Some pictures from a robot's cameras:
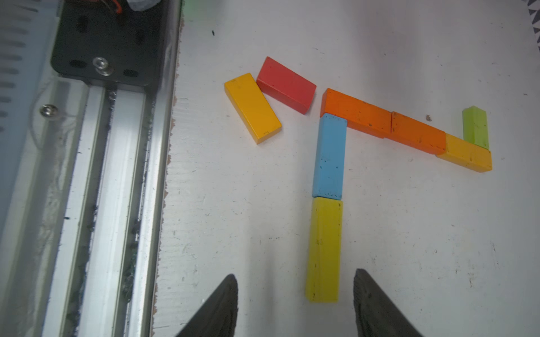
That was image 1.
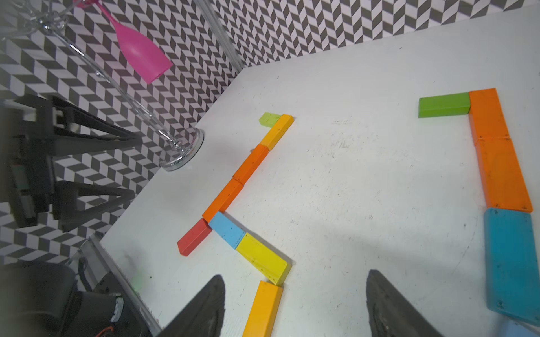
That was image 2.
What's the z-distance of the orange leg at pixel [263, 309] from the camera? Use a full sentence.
Along the camera's viewing axis, the orange leg at pixel [263, 309] is 0.217m out.

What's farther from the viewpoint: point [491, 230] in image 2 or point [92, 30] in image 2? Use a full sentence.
Of the pair point [491, 230] in image 2 and point [92, 30] in image 2, the one farther out is point [92, 30] in image 2.

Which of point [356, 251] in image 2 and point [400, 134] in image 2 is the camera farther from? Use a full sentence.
When point [356, 251] in image 2 and point [400, 134] in image 2 are compared by camera distance, the farther is point [400, 134] in image 2.

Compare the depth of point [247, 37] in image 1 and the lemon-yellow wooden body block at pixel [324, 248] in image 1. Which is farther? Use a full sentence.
Seen from the camera, of point [247, 37] in image 1 and the lemon-yellow wooden body block at pixel [324, 248] in image 1 the further one is point [247, 37] in image 1.

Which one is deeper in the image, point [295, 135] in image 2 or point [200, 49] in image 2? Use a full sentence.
Between point [200, 49] in image 2 and point [295, 135] in image 2, the object deeper in the scene is point [200, 49] in image 2.

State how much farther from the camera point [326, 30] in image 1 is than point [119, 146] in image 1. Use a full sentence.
Along the optical axis, point [326, 30] in image 1 is offset behind point [119, 146] in image 1 by 0.087m.

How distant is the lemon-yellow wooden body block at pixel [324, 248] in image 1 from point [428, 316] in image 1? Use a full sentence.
Point [428, 316] in image 1 and the lemon-yellow wooden body block at pixel [324, 248] in image 1 are 0.158m apart.

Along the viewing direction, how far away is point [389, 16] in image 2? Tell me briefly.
Measured from the camera, point [389, 16] in image 2 is 0.439m away.

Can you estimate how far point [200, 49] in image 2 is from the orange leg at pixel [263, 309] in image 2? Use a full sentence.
Between the orange leg at pixel [263, 309] in image 2 and point [200, 49] in image 2, the distance is 0.804m.

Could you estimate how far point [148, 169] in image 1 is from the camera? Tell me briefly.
Measured from the camera, point [148, 169] in image 1 is 0.171m away.

